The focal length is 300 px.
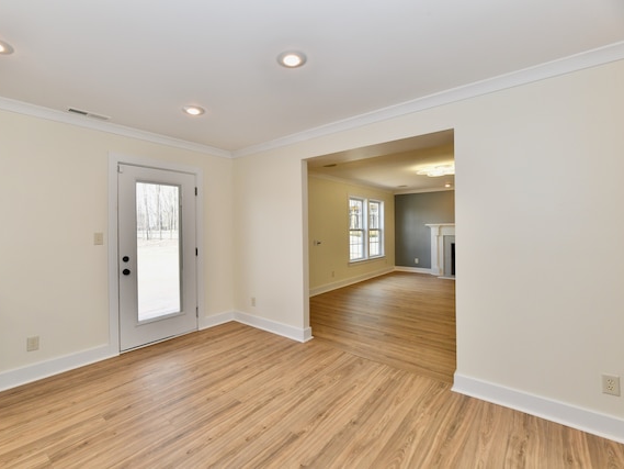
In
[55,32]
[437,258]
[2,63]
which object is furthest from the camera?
[437,258]

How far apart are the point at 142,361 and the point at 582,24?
4.27 meters

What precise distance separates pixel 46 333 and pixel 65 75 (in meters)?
2.26

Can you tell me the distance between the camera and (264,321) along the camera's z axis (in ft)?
12.9

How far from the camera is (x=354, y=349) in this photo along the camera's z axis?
3341mm

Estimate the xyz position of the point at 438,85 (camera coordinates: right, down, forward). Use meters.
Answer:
(0.99, -1.17, 2.38)

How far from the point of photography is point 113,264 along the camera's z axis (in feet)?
10.1

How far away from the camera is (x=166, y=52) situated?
1.82 m

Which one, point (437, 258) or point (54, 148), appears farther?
point (437, 258)

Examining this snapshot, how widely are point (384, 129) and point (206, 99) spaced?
65.0 inches

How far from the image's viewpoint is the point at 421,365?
298cm

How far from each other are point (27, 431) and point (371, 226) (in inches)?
288

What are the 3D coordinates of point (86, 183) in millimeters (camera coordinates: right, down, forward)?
(-2300, -512, 2905)

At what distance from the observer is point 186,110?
8.92 ft

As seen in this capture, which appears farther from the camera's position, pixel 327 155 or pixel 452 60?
pixel 327 155

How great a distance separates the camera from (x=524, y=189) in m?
2.25

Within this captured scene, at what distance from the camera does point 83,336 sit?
2.89 metres

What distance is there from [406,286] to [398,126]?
4.82 metres

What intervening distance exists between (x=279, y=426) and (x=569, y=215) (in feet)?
8.09

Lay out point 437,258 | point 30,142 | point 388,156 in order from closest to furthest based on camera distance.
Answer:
1. point 30,142
2. point 388,156
3. point 437,258

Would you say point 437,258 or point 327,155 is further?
point 437,258

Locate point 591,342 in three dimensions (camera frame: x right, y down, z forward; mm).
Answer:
(1860, 718, 2062)

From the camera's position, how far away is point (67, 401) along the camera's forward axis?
226cm
